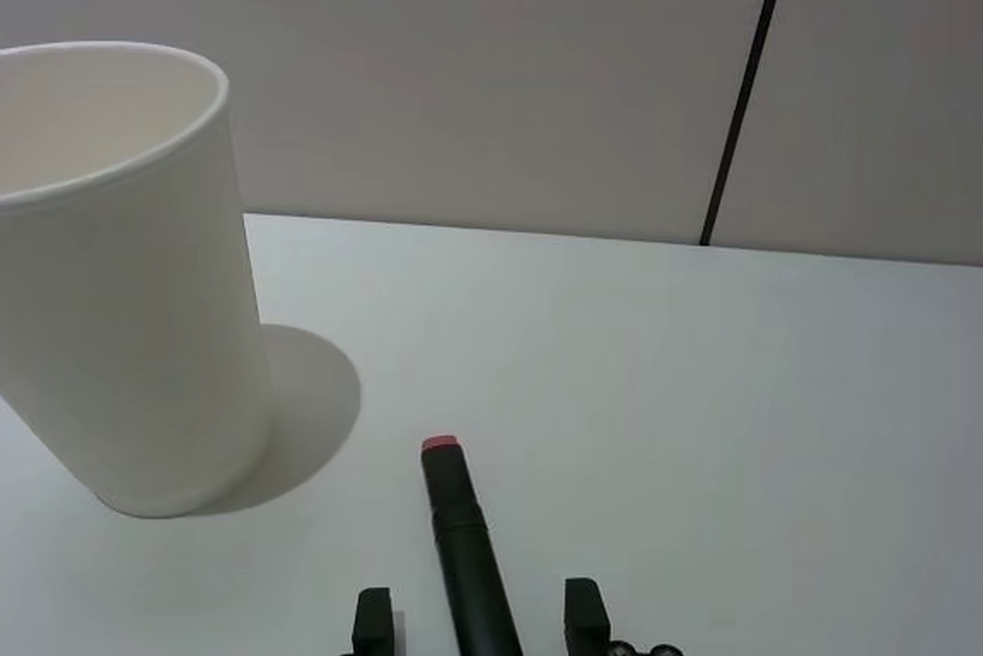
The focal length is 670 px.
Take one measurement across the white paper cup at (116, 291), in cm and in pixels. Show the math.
Physical size ≈ 14.1 cm
Edge pixels: (10, 50), (214, 513)
Size in pixels = sqrt((214 - 10)^2 + (513 - 50)^2) = 506 px
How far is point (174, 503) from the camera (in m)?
0.211
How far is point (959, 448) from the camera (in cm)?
22.7
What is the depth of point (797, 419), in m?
0.237
